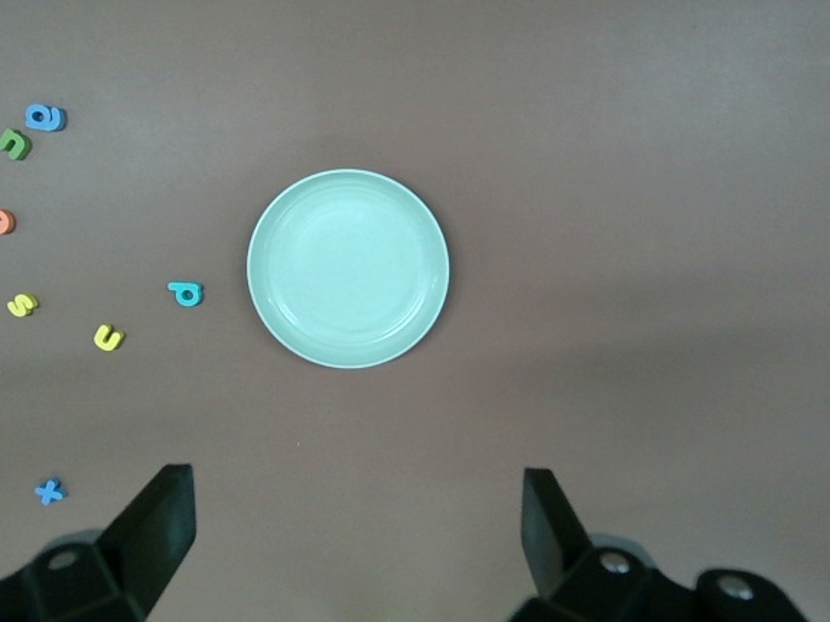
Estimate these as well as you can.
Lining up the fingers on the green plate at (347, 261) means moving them 4.0 cm to the left and 2.8 cm up.
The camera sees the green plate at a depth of 57.2 cm.
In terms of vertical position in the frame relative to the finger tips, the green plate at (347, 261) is further up.
